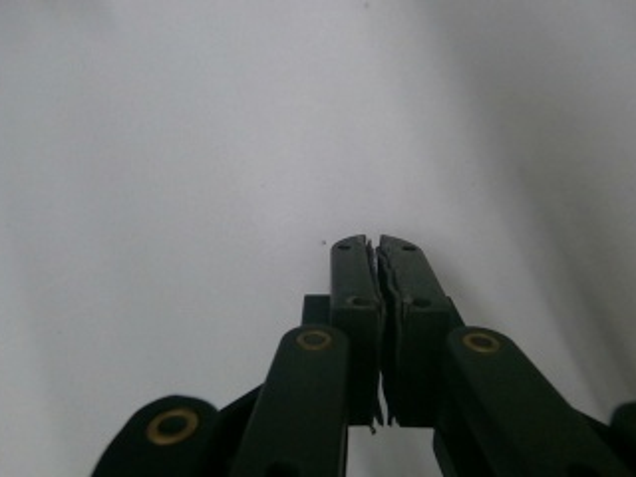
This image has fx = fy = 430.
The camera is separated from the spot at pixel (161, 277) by 12.4 centimeters.
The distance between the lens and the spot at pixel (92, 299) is 12.6 centimeters.
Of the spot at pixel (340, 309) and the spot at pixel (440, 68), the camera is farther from the spot at pixel (440, 68).
